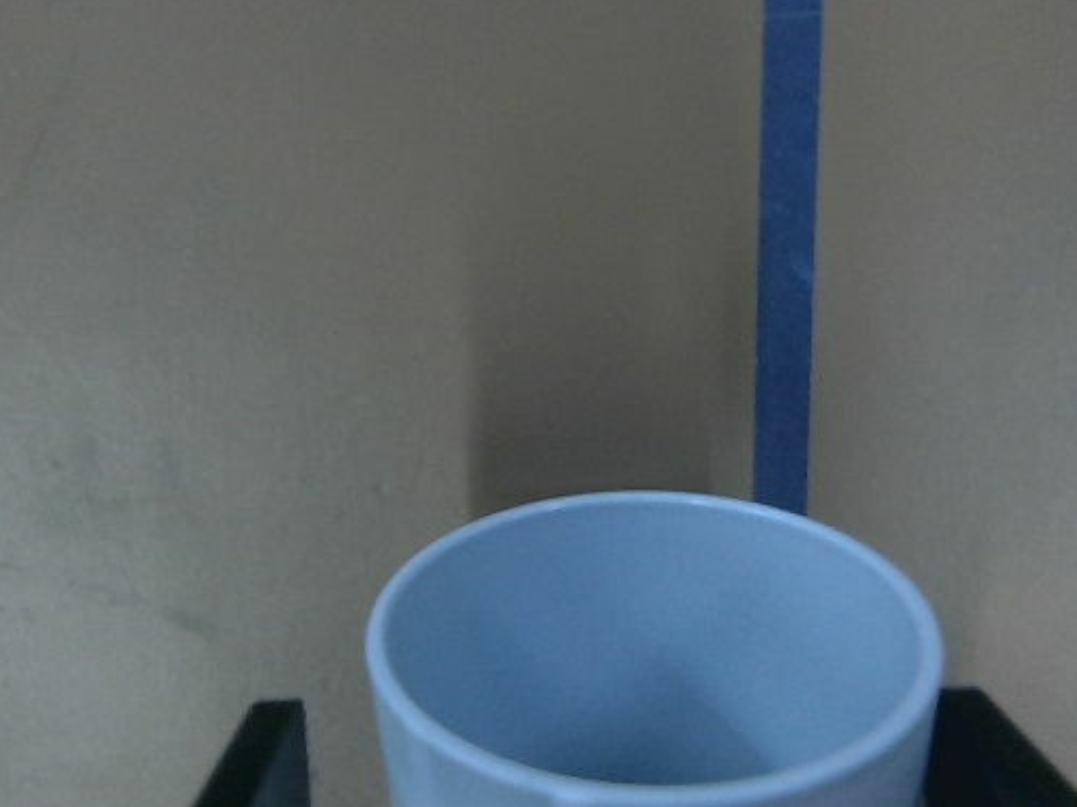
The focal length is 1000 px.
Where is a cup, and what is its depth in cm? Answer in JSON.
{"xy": [629, 680], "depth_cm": 17.3}
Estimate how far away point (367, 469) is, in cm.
17.9
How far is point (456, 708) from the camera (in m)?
0.161
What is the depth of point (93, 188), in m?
0.168
